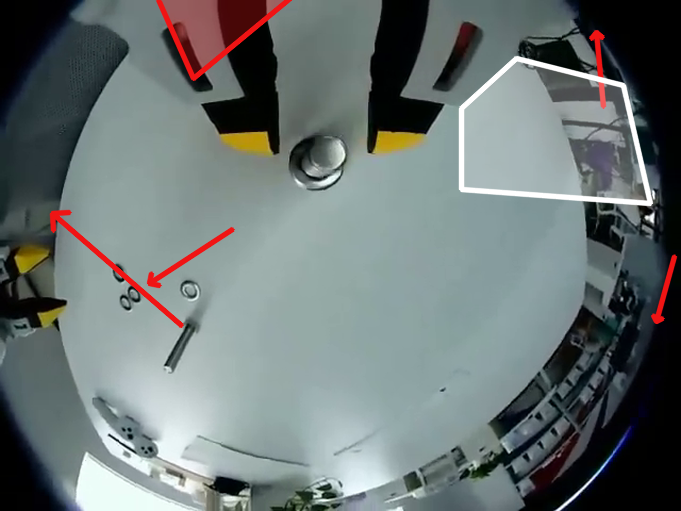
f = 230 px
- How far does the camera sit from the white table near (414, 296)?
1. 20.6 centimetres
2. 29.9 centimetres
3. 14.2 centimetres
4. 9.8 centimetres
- 1
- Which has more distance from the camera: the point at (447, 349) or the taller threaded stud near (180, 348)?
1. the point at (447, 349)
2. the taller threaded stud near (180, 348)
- 1
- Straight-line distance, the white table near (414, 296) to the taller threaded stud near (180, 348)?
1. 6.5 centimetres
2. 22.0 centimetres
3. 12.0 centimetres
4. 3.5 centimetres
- 2
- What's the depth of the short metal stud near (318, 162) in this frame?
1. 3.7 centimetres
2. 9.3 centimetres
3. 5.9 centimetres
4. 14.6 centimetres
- 2
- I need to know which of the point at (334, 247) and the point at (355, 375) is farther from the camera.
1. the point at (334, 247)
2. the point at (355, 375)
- 2
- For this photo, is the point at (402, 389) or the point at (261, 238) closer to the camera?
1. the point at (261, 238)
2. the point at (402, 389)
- 1
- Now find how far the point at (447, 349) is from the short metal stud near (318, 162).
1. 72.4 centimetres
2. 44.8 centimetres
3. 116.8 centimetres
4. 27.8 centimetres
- 4
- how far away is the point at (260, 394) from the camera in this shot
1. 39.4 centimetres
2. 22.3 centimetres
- 2
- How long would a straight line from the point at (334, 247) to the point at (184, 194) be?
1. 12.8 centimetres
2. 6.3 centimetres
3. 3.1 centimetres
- 1
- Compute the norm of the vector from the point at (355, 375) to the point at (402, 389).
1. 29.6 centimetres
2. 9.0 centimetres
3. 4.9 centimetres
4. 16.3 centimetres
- 2
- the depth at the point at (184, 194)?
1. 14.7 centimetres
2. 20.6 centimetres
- 1
